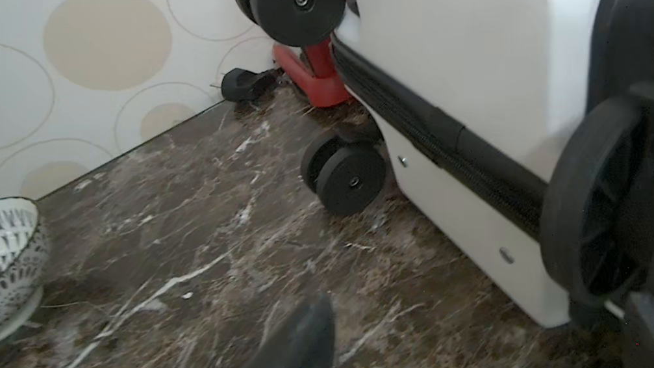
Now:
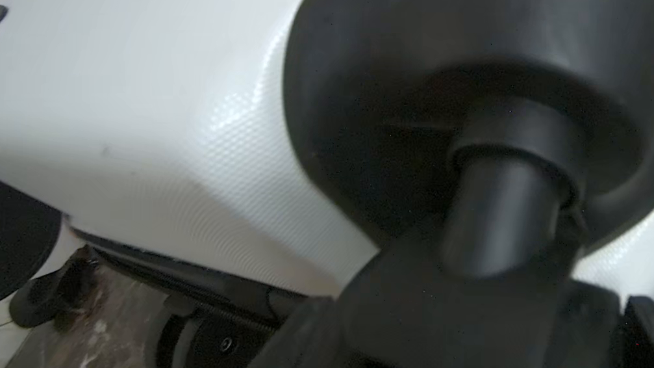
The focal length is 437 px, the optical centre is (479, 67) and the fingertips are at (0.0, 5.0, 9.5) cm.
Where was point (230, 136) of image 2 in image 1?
out of view
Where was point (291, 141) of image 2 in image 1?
[597, 12]
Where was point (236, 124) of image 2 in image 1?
out of view
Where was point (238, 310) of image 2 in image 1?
[425, 135]
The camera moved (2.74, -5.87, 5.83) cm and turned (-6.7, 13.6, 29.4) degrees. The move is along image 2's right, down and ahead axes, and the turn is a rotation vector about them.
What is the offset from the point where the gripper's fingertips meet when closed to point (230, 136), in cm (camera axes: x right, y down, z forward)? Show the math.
Match in image 1: out of view, so can't triangulate
Estimated depth ≈ 9.0 cm
Right of the camera = (x − centre x) × depth ÷ focal length = (230 − 479) × 9.0 ÷ 437 = -5.1 cm
Down from the camera = (y − centre y) × depth ÷ focal length = (136 − 67) × 9.0 ÷ 437 = 1.4 cm
From the fingertips = (right, down, depth) − fingertips = (-5.1, 1.4, 9.0) − (0.0, 5.0, 9.5) = (-5.1, -3.6, -0.5) cm
Would the fingertips close on that exact spot? no
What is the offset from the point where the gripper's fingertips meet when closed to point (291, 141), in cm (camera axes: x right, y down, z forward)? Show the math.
Match in image 1: (597, 12)
Lens distortion: small
Corrected for the turn = (597, 12) rotated by (6.7, -13.6, -29.4) degrees = (442, -62)
Parallax in y = -62 − 141 = -203 px
Pixels from centre = -62 − 67 = -129 px
Depth = (focal length × move down − pixels from centre × move ahead) ÷ parallax = (437 × (-5.87) − (-129) × 5.83) ÷ (-203) = (-2565.19 − (-752.07)) ÷ (-203) = -1813.12 ÷ (-203) = 8.9 cm
Right of the camera = (x − centre x) × depth ÷ focal length = (291 − 479) × 8.9 ÷ 437 = -3.8 cm
Down from the camera = (y − centre y) × depth ÷ focal length = (141 − 67) × 8.9 ÷ 437 = 1.5 cm
From the fingertips = (right, down, depth) − fingertips = (-3.8, 1.5, 8.9) − (0.0, 5.0, 9.5) = (-3.8, -3.5, -0.6) cm
Would the fingertips close on that exact spot? no
